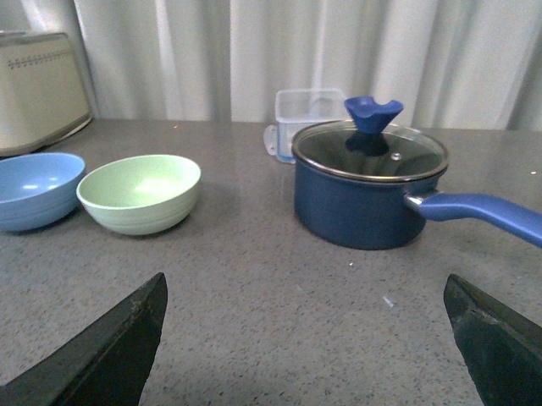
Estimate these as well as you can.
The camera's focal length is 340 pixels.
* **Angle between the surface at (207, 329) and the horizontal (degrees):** 0
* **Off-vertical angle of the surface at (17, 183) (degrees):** 55
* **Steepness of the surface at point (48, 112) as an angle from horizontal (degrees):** 87
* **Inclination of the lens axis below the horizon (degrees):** 33
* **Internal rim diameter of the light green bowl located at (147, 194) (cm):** 11.8
